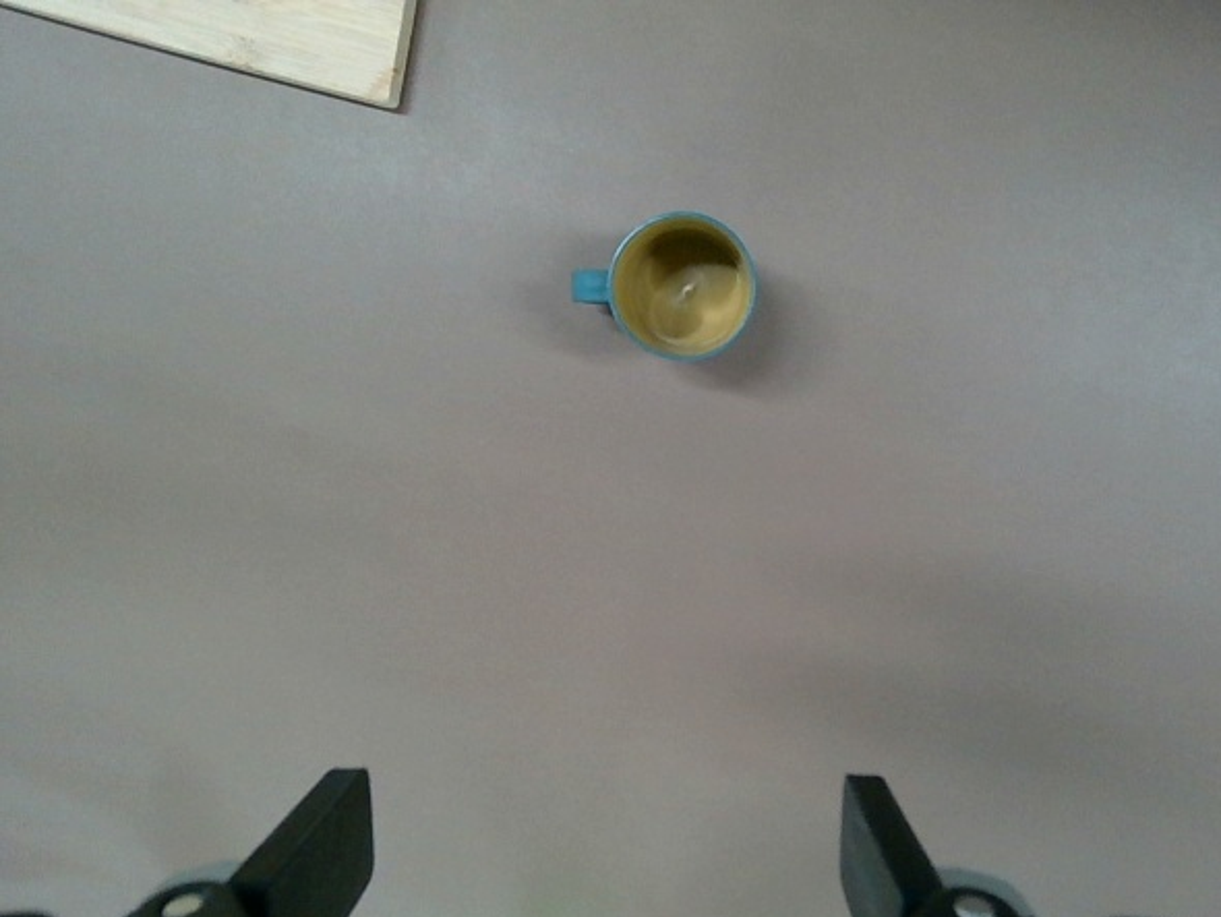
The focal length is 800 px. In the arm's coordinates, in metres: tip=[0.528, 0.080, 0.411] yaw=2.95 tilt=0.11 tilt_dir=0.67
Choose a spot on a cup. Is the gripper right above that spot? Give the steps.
Cup: at (677, 284)
Where the gripper would land: (688, 467)
Offset right in the image ≈ -0.006 m
Offset up in the image ≈ 0.126 m
Image right, in the arm's axes = (cos(yaw), sin(yaw)) = (cos(2.95), sin(2.95)) = (-0.982, 0.190)
Image up, in the arm's axes = (-sin(yaw), cos(yaw)) = (-0.190, -0.982)
Move = offset right × image right + offset up × image up = -0.006 × (-0.982, 0.190) + 0.126 × (-0.190, -0.982) = (-0.018, -0.125) m
Goal = tip + move = (0.528, 0.080) + (-0.018, -0.125) = (0.510, -0.045) m
Distance to move = √((-0.018)² + (-0.125)²) = 0.126 m
Lined up (within 0.02 m)? 0.126 ≥ 0.02, so no
